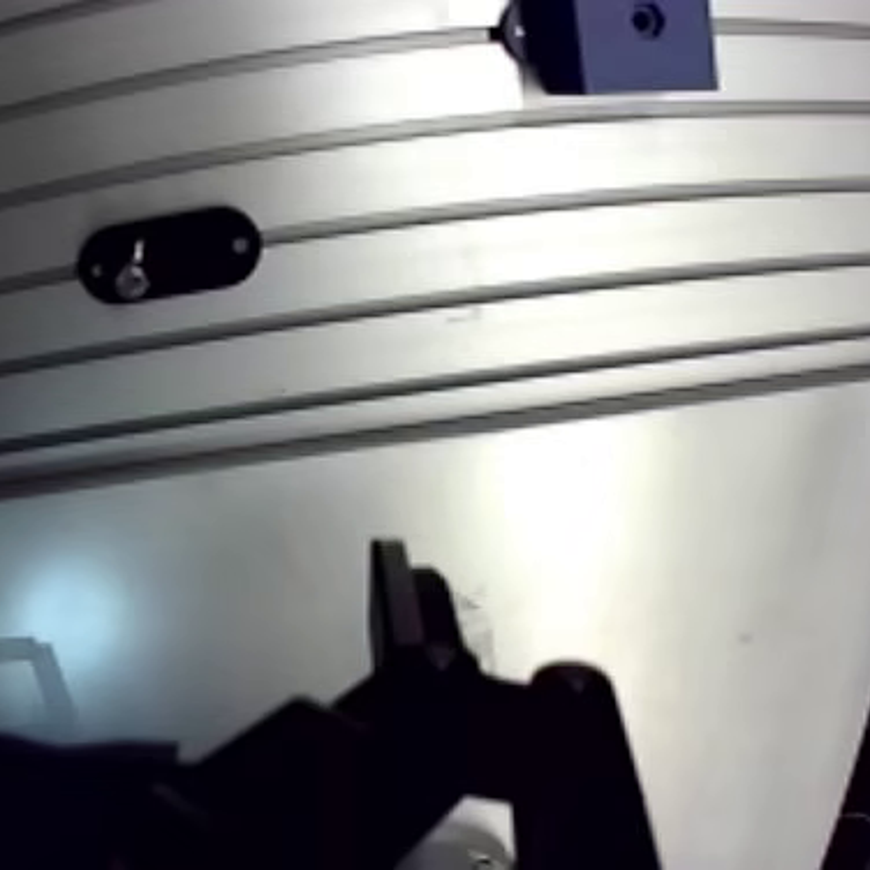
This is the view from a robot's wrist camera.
Were the dark blue block near (x=607, y=47) swapped with the small round metallic bolt near (x=133, y=283), would the dark blue block near (x=607, y=47) move toward the right side of the frame?
no
A point one quarter of the way from the dark blue block near (x=607, y=47) toward the black oval fixture lies on which side of the dark blue block near (x=607, y=47), right or left?
left
To put the black oval fixture dead centre, is aiming the camera a bit more to the left the correct fix?
yes
For a narrow frame that holds only half the photo, right or left, which half should go in so the small round metallic bolt near (x=133, y=283) is excluded?
right
With a gradient filter shading the lower part of the frame, which of the dark blue block near (x=607, y=47) or the black oval fixture receives heavier shading?
the black oval fixture
